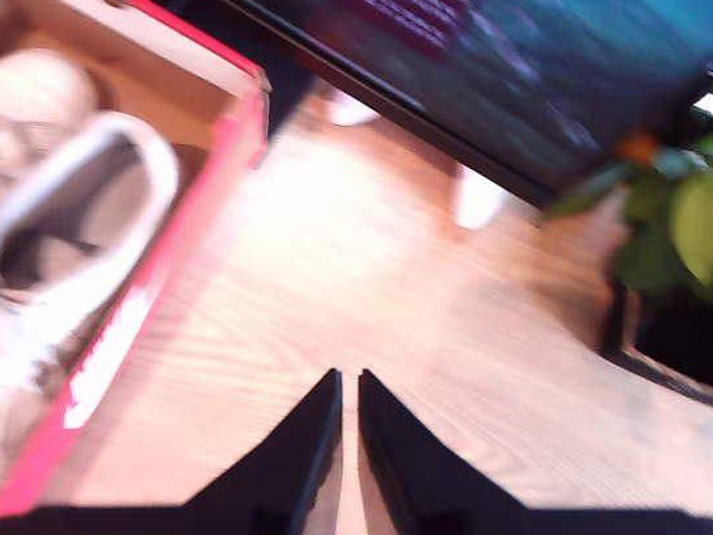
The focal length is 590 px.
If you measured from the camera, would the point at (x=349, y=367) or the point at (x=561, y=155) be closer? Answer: the point at (x=561, y=155)
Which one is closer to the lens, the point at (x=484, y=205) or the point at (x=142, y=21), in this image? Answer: the point at (x=142, y=21)
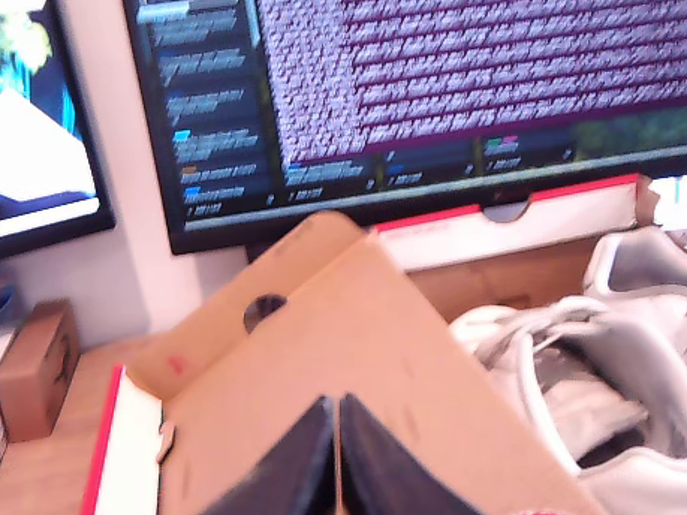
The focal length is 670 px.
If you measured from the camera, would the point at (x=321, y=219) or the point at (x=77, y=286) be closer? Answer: the point at (x=321, y=219)
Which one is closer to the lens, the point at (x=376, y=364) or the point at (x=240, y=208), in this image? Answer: the point at (x=376, y=364)
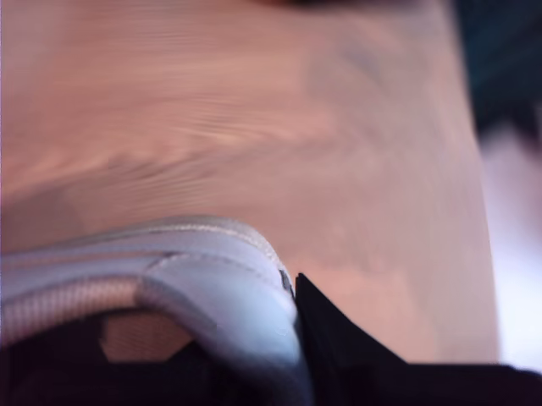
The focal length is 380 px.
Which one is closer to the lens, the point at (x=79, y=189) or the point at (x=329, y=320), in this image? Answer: the point at (x=329, y=320)
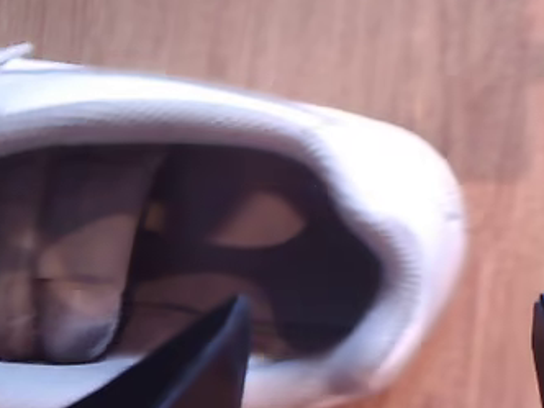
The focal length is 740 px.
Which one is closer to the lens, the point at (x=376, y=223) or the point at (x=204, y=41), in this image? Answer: the point at (x=376, y=223)
